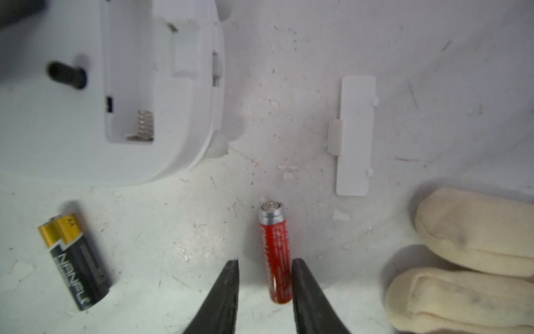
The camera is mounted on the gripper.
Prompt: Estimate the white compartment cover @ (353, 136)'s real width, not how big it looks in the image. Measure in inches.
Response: Something like 0.9 in.

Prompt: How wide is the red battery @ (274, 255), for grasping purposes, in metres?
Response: The red battery @ (274, 255): about 0.013 m.

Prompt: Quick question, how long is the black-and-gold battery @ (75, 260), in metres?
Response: It's 0.049 m long.

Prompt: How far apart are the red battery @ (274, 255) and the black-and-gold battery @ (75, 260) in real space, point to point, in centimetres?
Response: About 10.8 cm apart.

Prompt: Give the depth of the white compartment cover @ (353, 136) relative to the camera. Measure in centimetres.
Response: 9.9 cm from the camera.

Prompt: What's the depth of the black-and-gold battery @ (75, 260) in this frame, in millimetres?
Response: 101 mm, roughly.

